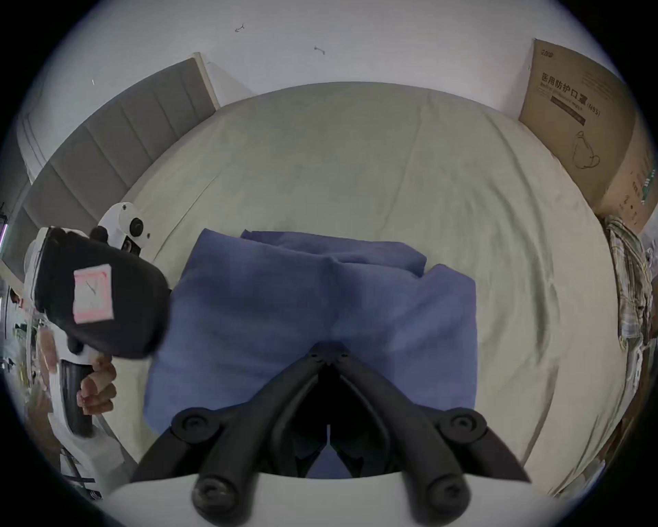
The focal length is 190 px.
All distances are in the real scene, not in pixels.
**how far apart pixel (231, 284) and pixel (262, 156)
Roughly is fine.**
That's roughly 24 centimeters.

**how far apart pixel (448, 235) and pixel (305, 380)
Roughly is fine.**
That's roughly 17 centimeters.

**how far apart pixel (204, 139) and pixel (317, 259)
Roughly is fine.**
That's roughly 57 centimeters.

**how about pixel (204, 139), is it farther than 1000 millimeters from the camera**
no

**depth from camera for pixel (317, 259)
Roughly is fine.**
That's 12 centimeters.

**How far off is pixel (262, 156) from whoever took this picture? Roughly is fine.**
27 centimeters from the camera.

